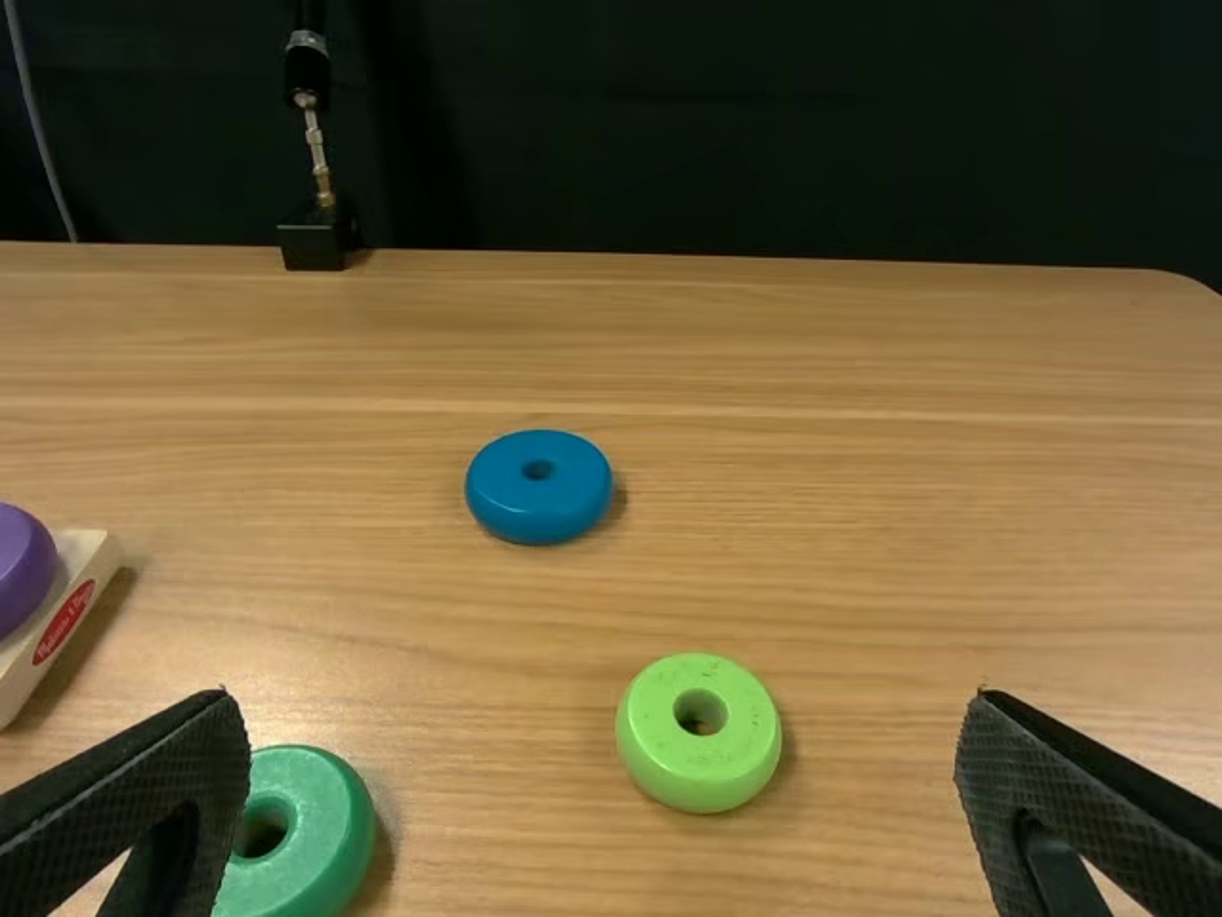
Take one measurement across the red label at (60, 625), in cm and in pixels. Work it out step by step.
Real size ≈ 3.8 cm
Edge pixels: (32, 663), (94, 581)
Size in the image = √((94 - 32)² + (663 - 581)²) = 103 px
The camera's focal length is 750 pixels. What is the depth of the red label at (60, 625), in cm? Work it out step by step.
Distance = focal length × real size / size in the image = 750 × 3.8 / 103 = 27.7 cm
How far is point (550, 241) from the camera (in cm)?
73.5
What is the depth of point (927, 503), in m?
0.358
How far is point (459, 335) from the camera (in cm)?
48.8
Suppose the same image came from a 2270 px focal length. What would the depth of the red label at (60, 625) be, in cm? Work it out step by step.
Distance = focal length × real size / size in the image = 2270 × 3.8 / 103 = 83.7 cm
